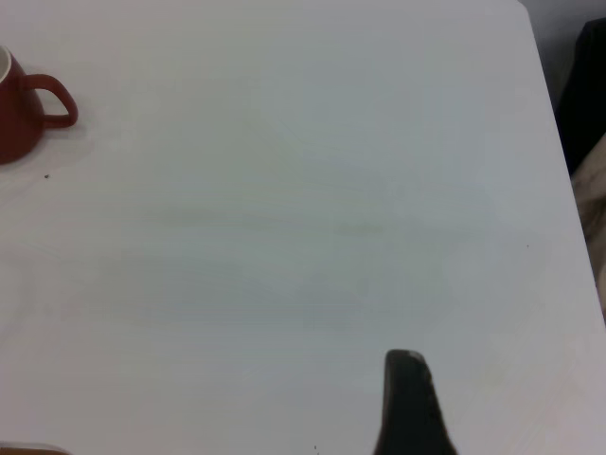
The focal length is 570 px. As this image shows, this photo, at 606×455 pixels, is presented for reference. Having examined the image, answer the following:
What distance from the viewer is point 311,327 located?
45.5cm

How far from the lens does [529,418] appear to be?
430mm

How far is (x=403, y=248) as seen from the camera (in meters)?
0.496

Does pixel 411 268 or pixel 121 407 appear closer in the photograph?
pixel 121 407

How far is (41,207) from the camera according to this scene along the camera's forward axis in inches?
19.46

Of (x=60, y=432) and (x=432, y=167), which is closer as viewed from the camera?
(x=60, y=432)

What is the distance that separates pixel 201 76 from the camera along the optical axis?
0.582 meters

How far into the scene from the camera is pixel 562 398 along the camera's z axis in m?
0.440

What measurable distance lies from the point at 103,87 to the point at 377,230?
300 mm

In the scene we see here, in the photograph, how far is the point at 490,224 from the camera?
0.515 meters

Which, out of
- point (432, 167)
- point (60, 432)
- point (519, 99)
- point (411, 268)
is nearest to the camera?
point (60, 432)

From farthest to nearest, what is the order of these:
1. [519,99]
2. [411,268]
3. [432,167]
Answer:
[519,99]
[432,167]
[411,268]

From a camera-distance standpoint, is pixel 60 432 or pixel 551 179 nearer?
pixel 60 432

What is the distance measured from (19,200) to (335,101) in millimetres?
305

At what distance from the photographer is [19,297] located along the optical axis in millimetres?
452

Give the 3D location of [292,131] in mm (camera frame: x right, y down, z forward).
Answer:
(-5, -98, 555)

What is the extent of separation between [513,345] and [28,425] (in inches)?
14.35

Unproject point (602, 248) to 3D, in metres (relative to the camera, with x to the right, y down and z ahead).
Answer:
(0.321, 0.017, 0.613)

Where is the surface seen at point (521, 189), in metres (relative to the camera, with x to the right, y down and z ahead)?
(0.207, -0.040, 0.537)

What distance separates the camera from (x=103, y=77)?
0.572m

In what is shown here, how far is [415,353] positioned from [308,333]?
0.277ft

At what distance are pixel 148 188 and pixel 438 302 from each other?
0.881 ft

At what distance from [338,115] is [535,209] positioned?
0.669 feet
